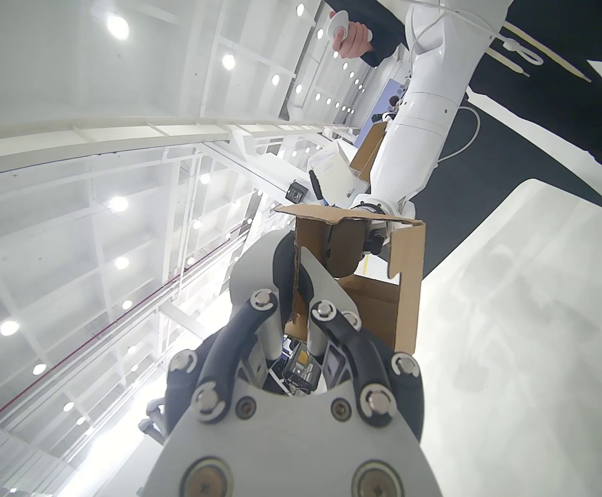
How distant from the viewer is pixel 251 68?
21.473ft

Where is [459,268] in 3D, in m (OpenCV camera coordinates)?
(0.348, 0.036, 0.461)

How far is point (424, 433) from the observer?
321 millimetres

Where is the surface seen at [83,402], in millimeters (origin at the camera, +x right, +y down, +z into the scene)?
(-6219, 4466, 6079)

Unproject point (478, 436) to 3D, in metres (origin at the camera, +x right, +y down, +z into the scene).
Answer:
(0.223, 0.224, 0.246)

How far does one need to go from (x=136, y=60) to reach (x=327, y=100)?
6.295 metres

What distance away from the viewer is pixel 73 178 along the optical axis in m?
4.467

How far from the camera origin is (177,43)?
16.054 feet

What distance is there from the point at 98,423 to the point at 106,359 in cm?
199.3

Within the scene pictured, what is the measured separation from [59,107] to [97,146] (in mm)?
1000

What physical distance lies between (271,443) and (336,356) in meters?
0.035

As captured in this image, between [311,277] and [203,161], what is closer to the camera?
[311,277]

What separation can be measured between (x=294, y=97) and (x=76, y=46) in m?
6.321

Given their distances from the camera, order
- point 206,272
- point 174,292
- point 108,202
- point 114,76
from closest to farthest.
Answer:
point 114,76
point 108,202
point 174,292
point 206,272

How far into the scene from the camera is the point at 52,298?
5.052 m

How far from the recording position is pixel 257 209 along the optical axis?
8.911 meters

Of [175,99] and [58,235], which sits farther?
[175,99]

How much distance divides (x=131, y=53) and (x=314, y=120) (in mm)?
6132

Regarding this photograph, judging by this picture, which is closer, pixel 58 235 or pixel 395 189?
pixel 395 189

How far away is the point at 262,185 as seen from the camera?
727.4 cm

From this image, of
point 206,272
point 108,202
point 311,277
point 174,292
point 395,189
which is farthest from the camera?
point 206,272

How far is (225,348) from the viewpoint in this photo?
0.241 ft

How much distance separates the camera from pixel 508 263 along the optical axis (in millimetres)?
348
